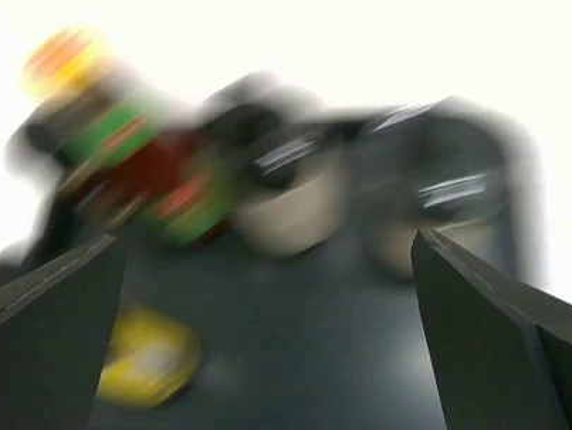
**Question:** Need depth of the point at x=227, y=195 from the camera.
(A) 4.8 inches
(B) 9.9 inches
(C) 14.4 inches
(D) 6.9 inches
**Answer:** (C) 14.4 inches

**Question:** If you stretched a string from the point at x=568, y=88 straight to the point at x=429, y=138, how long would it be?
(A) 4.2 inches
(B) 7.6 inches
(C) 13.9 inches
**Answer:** (A) 4.2 inches

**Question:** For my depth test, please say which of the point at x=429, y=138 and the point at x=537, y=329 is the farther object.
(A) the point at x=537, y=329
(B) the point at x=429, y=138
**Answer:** (B) the point at x=429, y=138

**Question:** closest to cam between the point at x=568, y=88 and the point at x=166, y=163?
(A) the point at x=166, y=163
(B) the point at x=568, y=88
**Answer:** (A) the point at x=166, y=163

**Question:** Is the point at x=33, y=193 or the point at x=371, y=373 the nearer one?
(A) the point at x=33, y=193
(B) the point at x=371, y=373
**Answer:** (B) the point at x=371, y=373

